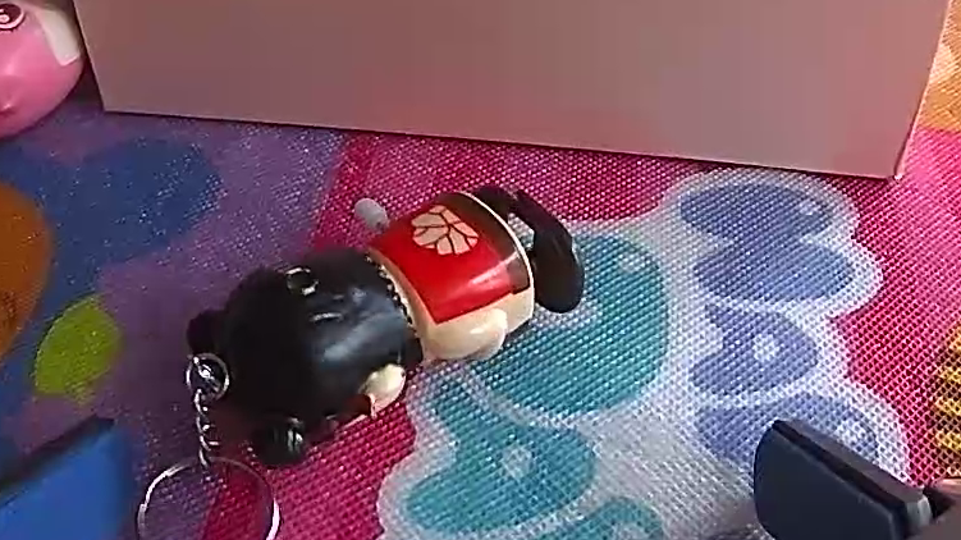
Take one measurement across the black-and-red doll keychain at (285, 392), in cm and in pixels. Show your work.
True span ≈ 8.7 cm
Edge pixels: (136, 512), (530, 197)
Span in the image = sqrt((530 - 136)^2 + (512 - 197)^2) = 504 px
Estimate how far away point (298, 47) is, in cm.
21.0
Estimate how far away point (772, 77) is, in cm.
19.0
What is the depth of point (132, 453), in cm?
15.9
